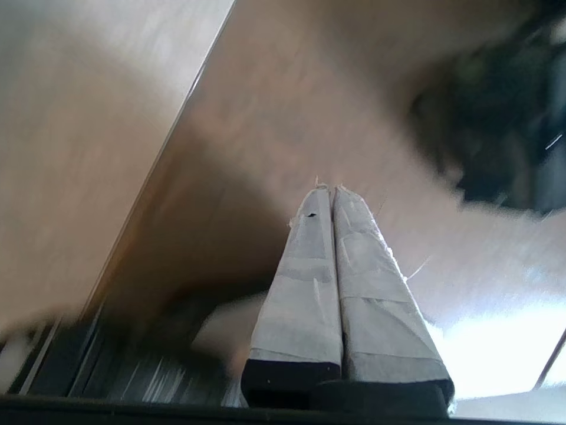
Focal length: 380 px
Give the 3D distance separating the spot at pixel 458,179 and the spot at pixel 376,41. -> About 337 millimetres
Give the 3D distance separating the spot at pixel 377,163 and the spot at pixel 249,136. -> About 272 millimetres
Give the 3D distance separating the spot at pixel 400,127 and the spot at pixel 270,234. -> About 345 millimetres
